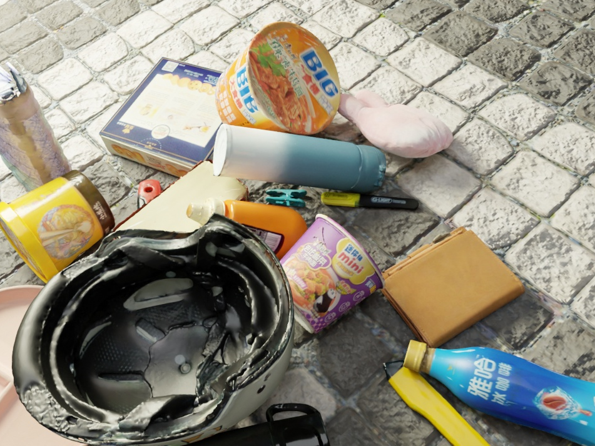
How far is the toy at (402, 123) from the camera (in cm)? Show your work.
Opposite edges: (339, 105), (449, 146)
True size across the line of sight ≈ 15.8 cm
Size in the image = √((449 - 339)² + (146 - 105)²) = 117 px
Focal length ≈ 570 px
Distance from the camera = focal length · true size / size in the image = 570 · 15.8 / 117 = 77.0 cm
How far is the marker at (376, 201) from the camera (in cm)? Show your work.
Opposite edges: (320, 197), (418, 206)
True size across the line of sight ≈ 12.7 cm
Size in the image = √((418 - 320)² + (206 - 197)²) = 98 px
Distance from the camera = focal length · true size / size in the image = 570 · 12.7 / 98 = 73.9 cm
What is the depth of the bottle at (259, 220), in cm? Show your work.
Opposite edges: (191, 203), (291, 247)
True size across the line of sight ≈ 13.0 cm
Size in the image = √((291 - 191)² + (247 - 203)²) = 109 px
Distance from the camera = focal length · true size / size in the image = 570 · 13.0 / 109 = 68.0 cm
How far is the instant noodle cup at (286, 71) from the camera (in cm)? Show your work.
Opposite edges: (216, 83), (340, 83)
True size across the line of sight ≈ 16.7 cm
Size in the image = 340 - 216 = 124 px
Distance from the camera = focal length · true size / size in the image = 570 · 16.7 / 124 = 76.8 cm
